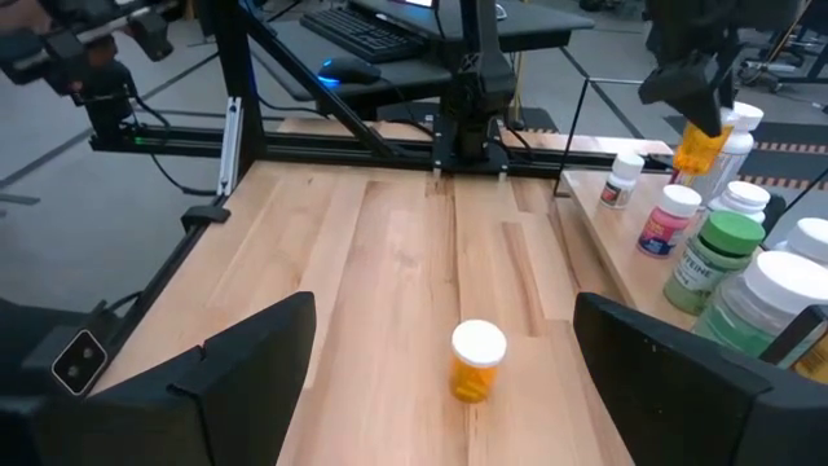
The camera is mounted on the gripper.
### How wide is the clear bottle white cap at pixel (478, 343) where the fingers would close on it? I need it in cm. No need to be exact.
Roughly 5 cm.

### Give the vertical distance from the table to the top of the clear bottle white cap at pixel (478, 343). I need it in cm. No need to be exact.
Roughly 7 cm.

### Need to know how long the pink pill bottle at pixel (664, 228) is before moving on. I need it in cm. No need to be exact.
Roughly 8 cm.

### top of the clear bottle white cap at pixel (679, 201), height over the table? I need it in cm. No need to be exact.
Roughly 12 cm.

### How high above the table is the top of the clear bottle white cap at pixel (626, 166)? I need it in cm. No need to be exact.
Roughly 11 cm.

